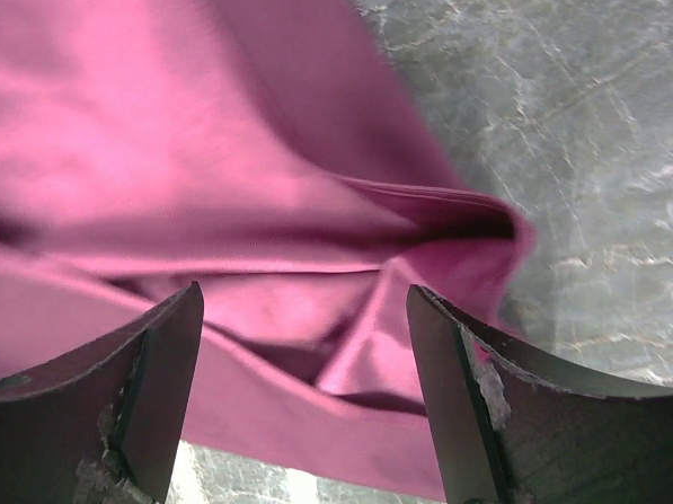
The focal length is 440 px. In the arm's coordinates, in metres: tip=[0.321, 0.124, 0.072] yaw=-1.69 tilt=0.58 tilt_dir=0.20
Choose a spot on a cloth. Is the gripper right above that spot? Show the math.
Cloth: pixel (168, 125)
Spot straight below the gripper: (328, 246)
Offset right in the picture ~ -0.074 m
Offset up in the picture ~ 0.052 m
Picture right, in the arm's axes = (cos(yaw), sin(yaw)) = (cos(-1.69), sin(-1.69)) = (-0.119, -0.993)
Picture up, in the arm's axes = (-sin(yaw), cos(yaw)) = (0.993, -0.119)
Move = offset right * picture right + offset up * picture up = -0.074 * (-0.119, -0.993) + 0.052 * (0.993, -0.119) = (0.060, 0.067) m
Target = tip + move = (0.321, 0.124) + (0.060, 0.067) = (0.381, 0.191) m
Length of the move = sqrt(0.060**2 + 0.067**2) = 0.090 m
Lined up (within 0.02 m)? 0.090 >= 0.02, so no
